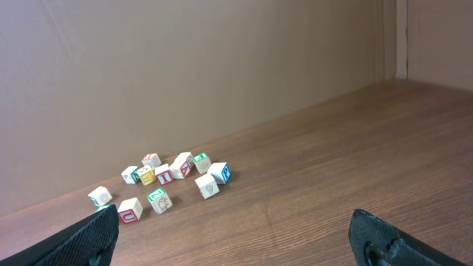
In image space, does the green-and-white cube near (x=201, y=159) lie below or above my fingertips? Above
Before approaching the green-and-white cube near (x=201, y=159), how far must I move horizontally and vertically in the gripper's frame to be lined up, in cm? Left: 7.1 centimeters and down: 18.9 centimeters
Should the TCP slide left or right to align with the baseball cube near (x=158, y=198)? Left
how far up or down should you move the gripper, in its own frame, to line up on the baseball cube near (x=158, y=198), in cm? Down: 21.3 centimeters
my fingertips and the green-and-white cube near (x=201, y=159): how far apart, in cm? 41.5 centimeters
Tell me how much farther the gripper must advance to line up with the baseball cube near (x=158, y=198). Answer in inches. 10.5 inches
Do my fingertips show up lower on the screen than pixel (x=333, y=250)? No
